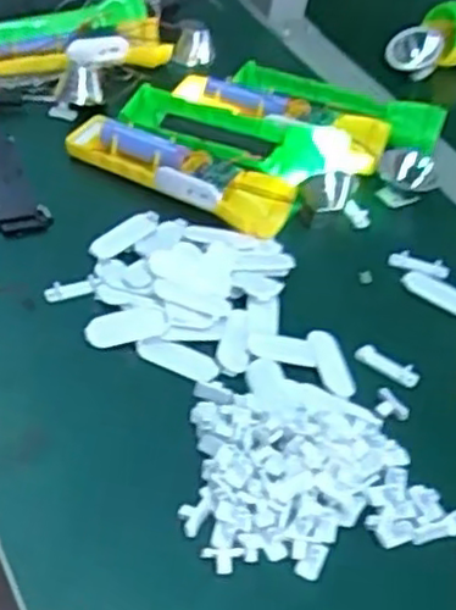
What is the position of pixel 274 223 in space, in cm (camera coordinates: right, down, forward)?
(3.1, -5.5, 58.6)

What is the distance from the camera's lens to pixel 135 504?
1.337ft

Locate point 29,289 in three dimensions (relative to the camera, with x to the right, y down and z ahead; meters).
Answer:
(-0.124, -0.009, 0.503)

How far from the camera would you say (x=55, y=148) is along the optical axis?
23.79 inches

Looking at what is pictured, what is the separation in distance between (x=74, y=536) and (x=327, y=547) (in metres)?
0.12

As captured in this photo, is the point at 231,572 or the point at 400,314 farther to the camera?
the point at 400,314

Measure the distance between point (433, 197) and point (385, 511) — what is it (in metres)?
0.27

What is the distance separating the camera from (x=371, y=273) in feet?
1.88

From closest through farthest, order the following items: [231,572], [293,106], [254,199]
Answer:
[231,572] < [254,199] < [293,106]

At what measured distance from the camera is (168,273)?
1.693 ft

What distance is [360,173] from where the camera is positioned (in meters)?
0.63

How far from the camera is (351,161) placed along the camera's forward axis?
24.71 inches

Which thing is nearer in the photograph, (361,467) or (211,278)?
(361,467)

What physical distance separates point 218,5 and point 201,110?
15.9 centimetres

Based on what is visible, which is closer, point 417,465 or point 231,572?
point 231,572

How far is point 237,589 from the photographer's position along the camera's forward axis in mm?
391

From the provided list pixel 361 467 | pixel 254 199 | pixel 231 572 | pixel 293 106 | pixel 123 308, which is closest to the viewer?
pixel 231 572

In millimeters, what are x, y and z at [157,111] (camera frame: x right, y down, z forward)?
(-55, -147, 638)

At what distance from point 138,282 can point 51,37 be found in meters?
0.27

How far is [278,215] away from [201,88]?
14.9cm

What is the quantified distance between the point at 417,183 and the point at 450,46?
211mm

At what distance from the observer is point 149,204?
0.57m

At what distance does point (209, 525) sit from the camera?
40.3cm
